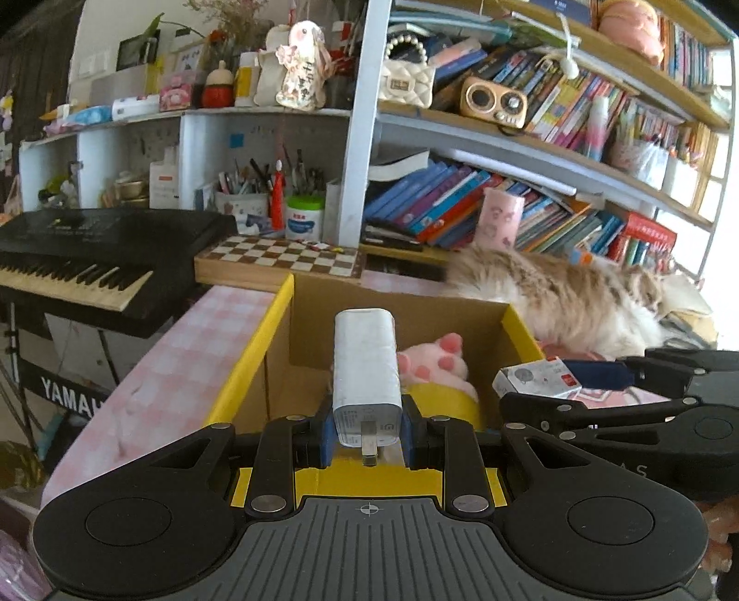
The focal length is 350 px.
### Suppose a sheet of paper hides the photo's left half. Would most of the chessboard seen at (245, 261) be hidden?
Yes

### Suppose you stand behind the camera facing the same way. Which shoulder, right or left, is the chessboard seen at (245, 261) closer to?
Left

